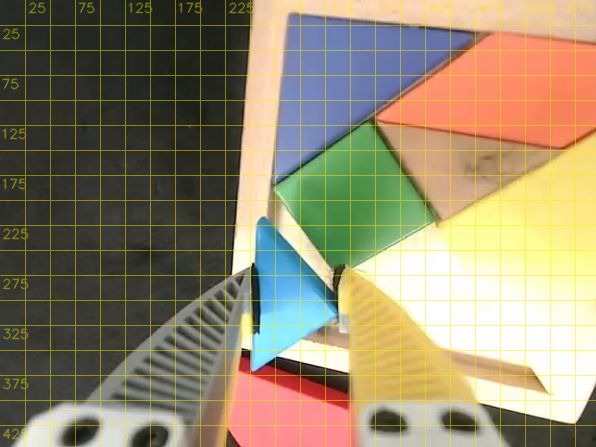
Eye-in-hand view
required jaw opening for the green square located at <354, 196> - 3.5 cm
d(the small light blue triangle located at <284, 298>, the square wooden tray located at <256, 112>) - 5.6 cm
